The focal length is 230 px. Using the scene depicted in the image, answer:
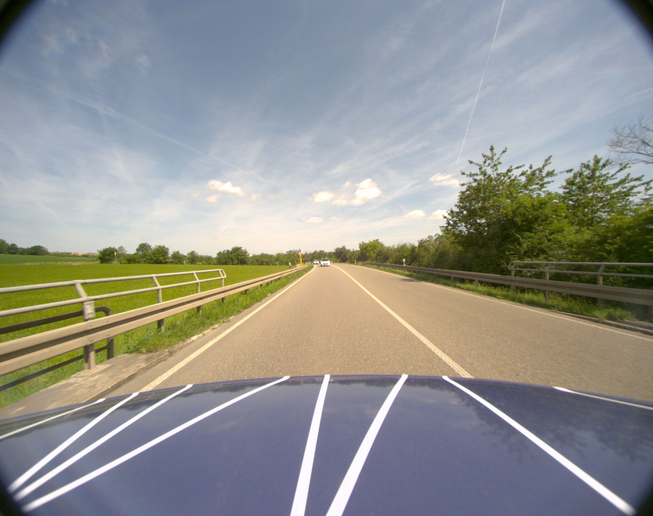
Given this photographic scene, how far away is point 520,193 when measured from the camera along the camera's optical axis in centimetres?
1309

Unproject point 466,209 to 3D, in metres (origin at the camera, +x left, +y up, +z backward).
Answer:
(-8.29, 3.03, -13.68)

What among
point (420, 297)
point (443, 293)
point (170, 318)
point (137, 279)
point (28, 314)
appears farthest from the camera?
point (137, 279)

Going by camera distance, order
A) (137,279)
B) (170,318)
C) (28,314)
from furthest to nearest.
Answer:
(137,279) > (28,314) > (170,318)

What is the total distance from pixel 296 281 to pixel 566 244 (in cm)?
1478

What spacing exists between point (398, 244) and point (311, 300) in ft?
97.7

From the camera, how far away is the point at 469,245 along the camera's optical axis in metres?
14.2

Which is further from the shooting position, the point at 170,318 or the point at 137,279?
the point at 137,279

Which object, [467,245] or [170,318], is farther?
[467,245]

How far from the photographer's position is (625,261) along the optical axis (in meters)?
7.40

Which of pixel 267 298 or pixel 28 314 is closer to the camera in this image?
pixel 267 298

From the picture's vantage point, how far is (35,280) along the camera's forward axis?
94.1 ft

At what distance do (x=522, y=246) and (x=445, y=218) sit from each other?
593 centimetres

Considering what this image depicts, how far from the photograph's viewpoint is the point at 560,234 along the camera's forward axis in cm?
959

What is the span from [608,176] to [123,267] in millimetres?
73714

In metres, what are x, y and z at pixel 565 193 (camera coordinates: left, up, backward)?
(-13.46, 3.78, -12.99)

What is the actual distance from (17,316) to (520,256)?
1036 inches

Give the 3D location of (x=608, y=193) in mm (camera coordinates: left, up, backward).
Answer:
(-14064, 3340, -11484)

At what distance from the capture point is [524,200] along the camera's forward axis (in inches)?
428

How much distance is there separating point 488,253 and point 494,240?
3.02ft

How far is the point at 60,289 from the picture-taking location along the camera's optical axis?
71.4 feet

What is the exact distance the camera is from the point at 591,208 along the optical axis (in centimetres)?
1193

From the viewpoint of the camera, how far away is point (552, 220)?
1005 centimetres
